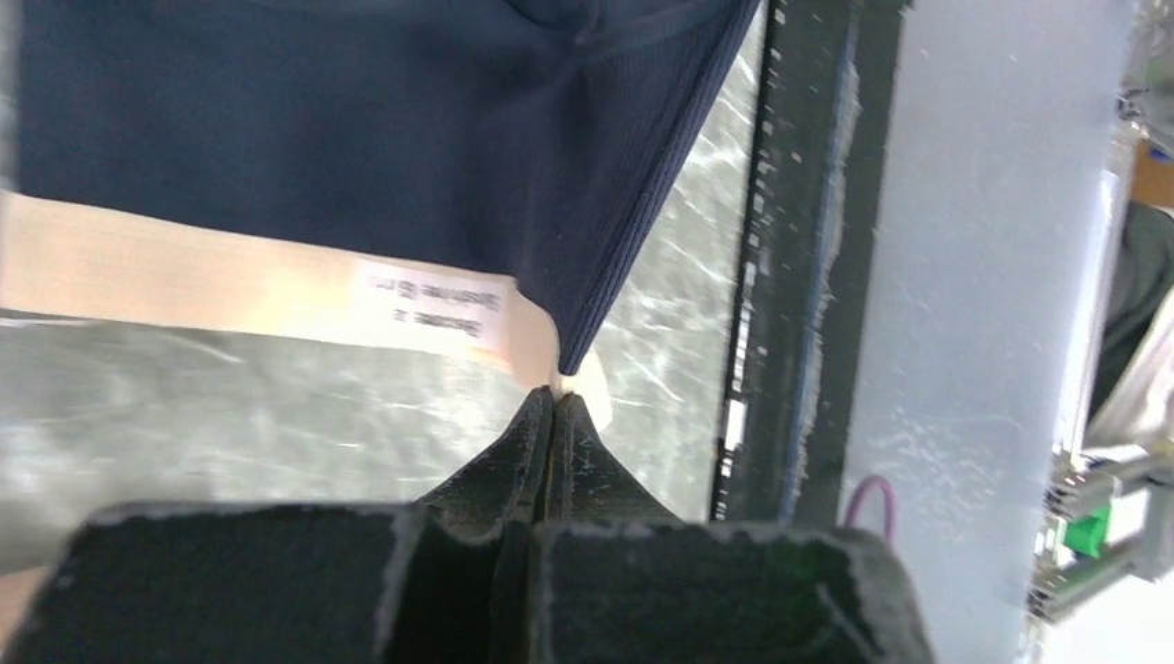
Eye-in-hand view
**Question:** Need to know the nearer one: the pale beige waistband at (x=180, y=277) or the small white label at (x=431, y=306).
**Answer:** I'd say the pale beige waistband.

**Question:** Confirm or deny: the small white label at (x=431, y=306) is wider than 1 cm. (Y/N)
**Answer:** Y

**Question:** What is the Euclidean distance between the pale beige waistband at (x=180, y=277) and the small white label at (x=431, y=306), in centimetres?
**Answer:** My estimate is 8.7 cm.

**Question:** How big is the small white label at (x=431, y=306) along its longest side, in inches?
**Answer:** I'd guess 2.3 in.

